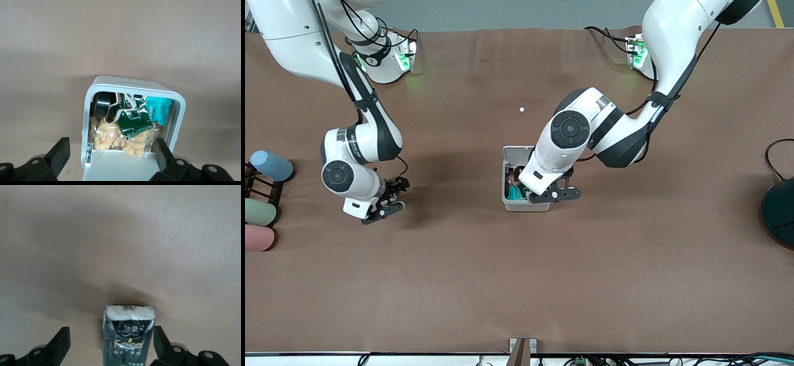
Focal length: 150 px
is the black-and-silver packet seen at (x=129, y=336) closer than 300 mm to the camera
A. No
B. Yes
B
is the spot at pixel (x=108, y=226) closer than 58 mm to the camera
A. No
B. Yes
A
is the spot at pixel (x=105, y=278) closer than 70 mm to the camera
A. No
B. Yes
A
